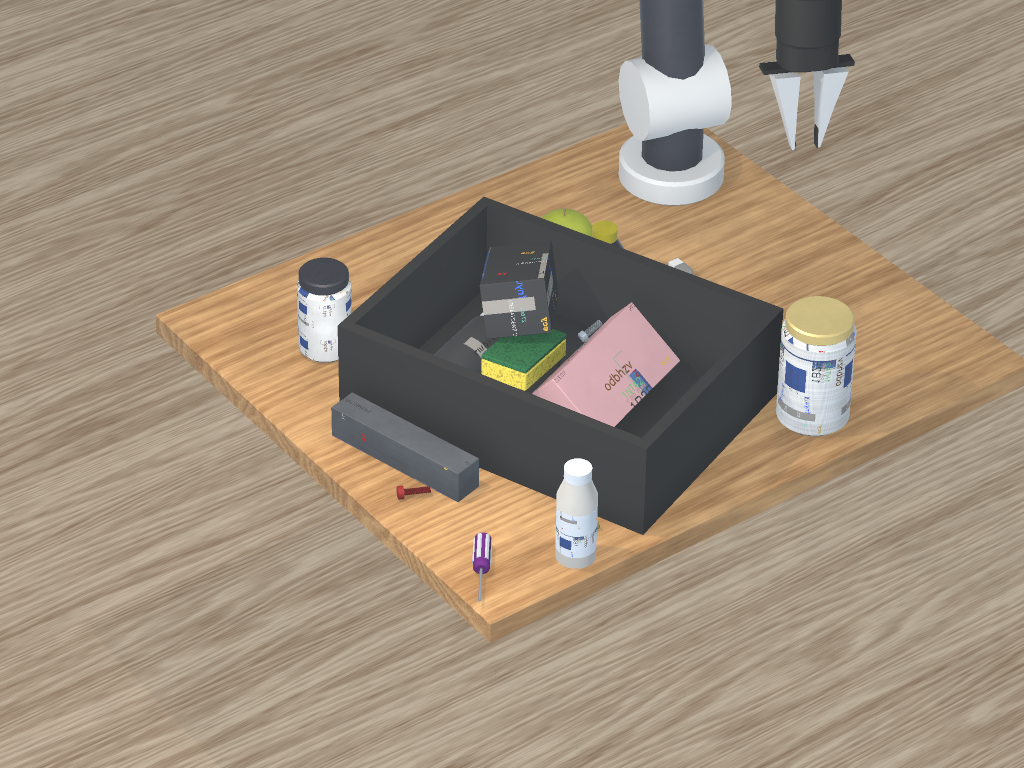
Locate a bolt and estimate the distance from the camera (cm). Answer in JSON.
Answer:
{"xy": [411, 491], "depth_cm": 393.6}

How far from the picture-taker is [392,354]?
13.009 feet

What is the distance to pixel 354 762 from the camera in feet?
15.83

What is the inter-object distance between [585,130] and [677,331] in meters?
1.96

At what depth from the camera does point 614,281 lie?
13.540 ft

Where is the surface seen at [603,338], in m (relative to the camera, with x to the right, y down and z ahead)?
(0.103, -0.051, 4.029)

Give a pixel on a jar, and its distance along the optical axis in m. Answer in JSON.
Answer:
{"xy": [816, 366], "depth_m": 3.967}

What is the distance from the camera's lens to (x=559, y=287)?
13.718 feet

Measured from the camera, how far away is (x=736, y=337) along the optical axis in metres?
4.07

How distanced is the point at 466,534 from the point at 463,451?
0.331 ft

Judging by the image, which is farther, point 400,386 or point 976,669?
point 976,669

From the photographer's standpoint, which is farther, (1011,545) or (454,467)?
(1011,545)

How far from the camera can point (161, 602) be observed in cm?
507.7

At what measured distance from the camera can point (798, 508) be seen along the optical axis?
5.25 metres

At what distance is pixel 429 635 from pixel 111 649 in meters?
0.44

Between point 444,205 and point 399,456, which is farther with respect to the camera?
point 444,205

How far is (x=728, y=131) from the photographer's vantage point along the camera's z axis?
6035mm

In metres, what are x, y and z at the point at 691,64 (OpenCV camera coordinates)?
(0.216, -0.384, 4.309)

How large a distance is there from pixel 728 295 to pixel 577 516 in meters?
0.38
